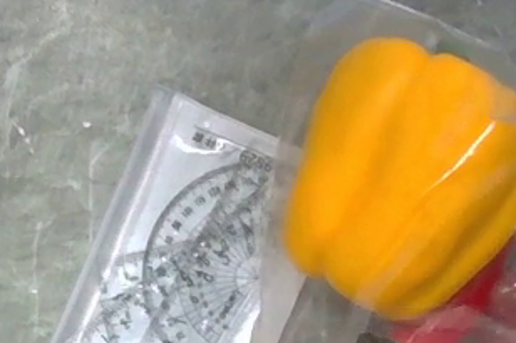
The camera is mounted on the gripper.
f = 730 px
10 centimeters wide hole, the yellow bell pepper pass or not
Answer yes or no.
Yes.
